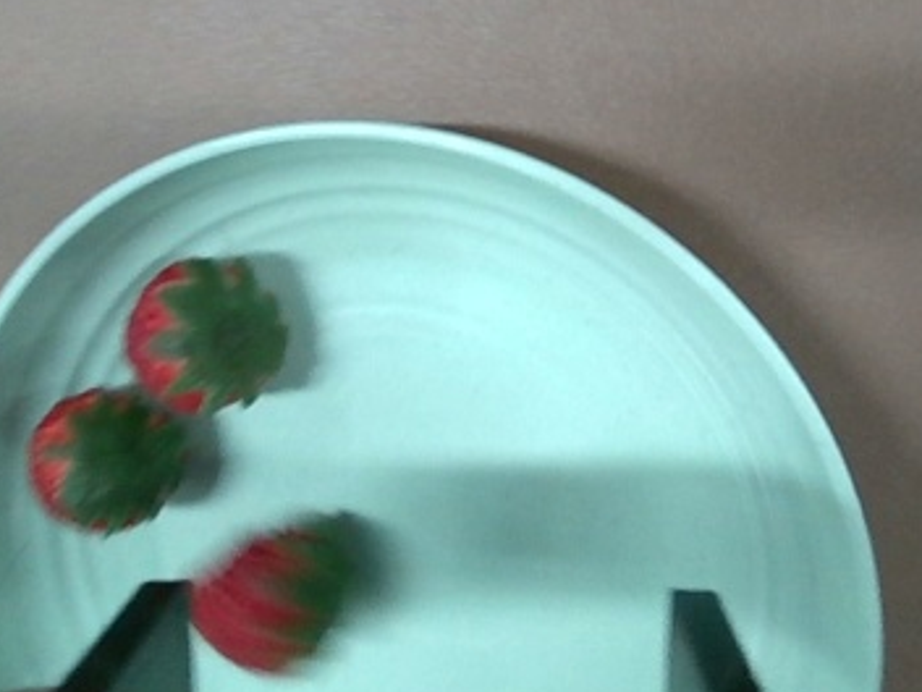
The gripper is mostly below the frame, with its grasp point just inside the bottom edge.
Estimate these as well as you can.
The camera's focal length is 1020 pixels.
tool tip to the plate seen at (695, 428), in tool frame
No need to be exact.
2in right / 1in up / 1in forward.
